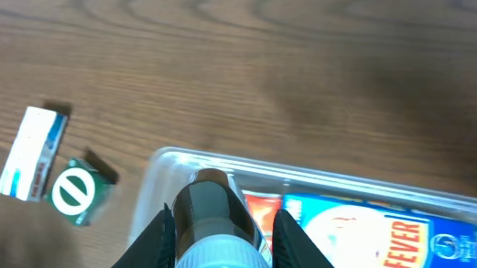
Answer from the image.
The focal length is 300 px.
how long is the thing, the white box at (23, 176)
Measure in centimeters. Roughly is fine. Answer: approx. 12 centimeters
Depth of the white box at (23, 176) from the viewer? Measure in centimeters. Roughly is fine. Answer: approx. 38 centimeters
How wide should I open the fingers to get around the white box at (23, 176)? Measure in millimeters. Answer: approx. 54 millimeters
